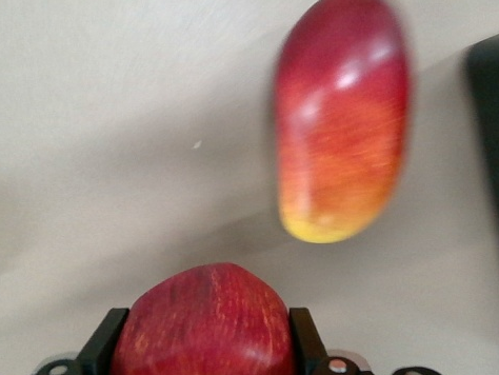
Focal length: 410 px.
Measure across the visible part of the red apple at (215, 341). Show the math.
Physical size ≈ 5.7 cm
Opposite edges: (118, 341), (291, 341)
Size in pixels = 291 − 118 = 173 px
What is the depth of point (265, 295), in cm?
15.0
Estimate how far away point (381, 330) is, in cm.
26.8
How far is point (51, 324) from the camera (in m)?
0.25
